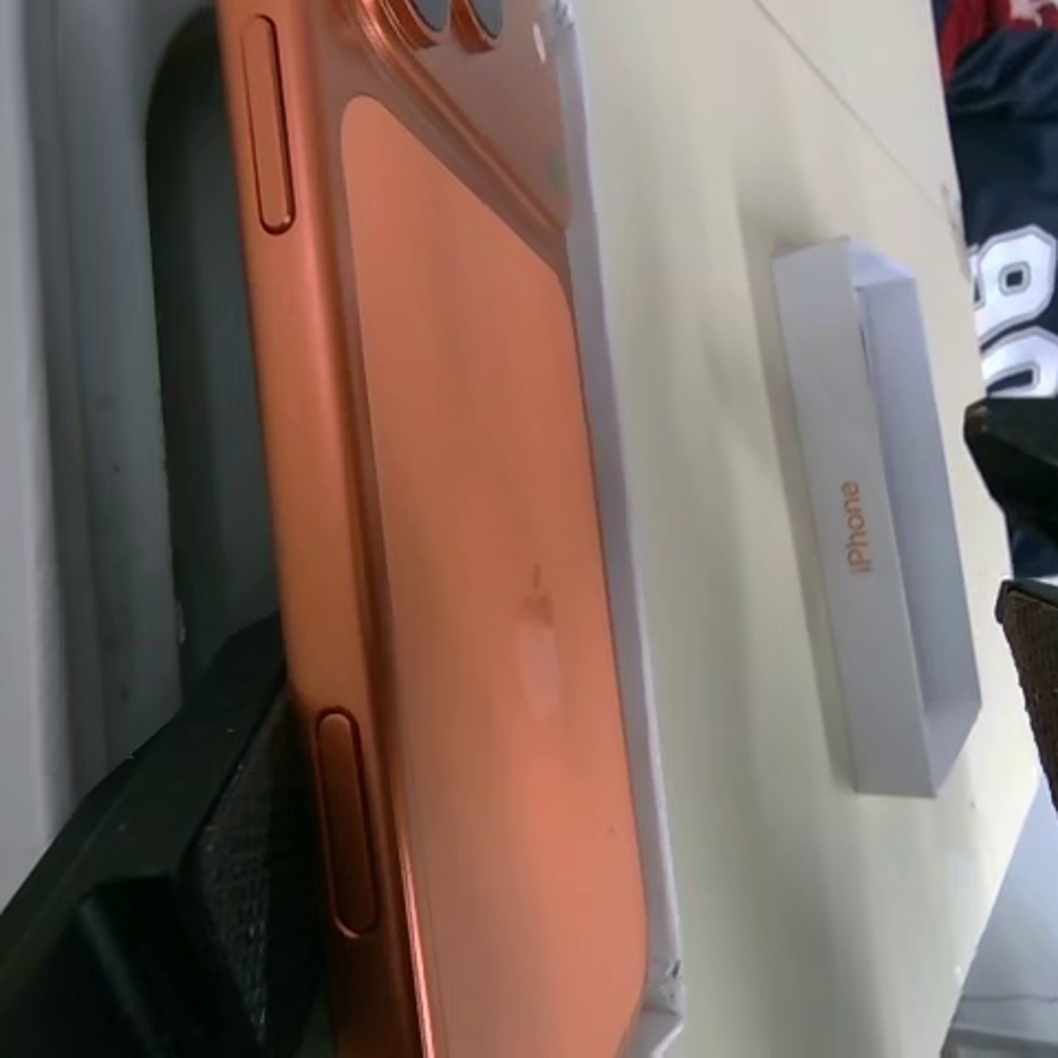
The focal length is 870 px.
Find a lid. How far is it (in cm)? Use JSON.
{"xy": [891, 554], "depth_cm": 28.4}
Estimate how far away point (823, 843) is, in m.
0.27
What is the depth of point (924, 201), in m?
0.54
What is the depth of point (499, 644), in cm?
9.6
